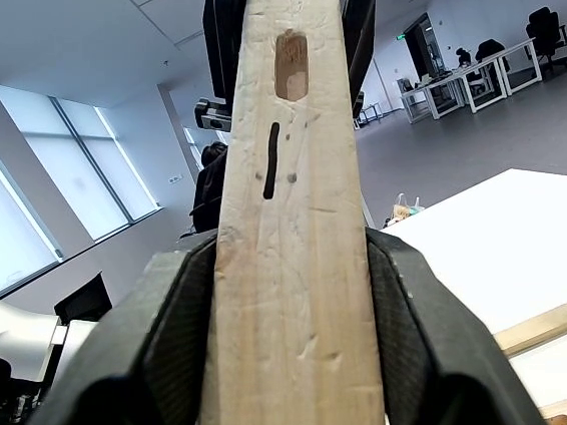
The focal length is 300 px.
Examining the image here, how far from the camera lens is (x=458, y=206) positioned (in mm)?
689

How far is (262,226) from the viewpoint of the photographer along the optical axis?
0.265ft

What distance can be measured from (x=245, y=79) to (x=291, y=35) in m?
0.023

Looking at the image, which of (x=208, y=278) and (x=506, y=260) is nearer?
(x=208, y=278)

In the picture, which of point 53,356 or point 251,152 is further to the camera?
point 53,356

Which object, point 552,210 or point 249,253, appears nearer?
point 249,253

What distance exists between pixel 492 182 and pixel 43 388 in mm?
856

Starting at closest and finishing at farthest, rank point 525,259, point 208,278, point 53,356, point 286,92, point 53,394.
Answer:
point 53,394, point 208,278, point 286,92, point 53,356, point 525,259

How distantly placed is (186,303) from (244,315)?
0.015m

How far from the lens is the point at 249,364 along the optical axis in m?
0.069

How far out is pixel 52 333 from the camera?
23.9 cm

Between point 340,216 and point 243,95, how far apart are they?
50mm

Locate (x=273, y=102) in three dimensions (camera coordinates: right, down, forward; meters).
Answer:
(-0.003, -0.034, 0.095)

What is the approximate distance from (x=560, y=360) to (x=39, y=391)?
0.456m

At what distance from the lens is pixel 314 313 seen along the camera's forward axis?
0.071 m

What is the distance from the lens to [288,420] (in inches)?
2.54

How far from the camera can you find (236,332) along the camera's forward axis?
0.235ft

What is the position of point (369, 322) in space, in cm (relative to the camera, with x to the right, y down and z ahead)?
(2.0, 2.5, 7.0)

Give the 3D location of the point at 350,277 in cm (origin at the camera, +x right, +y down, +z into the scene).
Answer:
(1.6, 1.6, 7.4)

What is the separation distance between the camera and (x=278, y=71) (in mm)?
103

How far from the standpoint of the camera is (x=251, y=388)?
0.067 meters

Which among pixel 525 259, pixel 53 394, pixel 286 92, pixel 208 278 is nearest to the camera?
pixel 53 394
